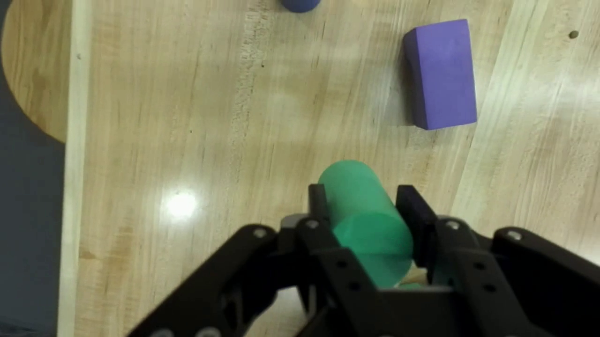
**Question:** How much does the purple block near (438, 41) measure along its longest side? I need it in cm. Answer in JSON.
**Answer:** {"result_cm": 7.5}

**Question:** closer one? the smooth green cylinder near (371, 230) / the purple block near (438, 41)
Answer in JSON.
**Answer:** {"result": "smooth green cylinder"}

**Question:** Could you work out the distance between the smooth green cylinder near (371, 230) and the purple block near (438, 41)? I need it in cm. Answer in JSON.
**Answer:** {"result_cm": 17.8}

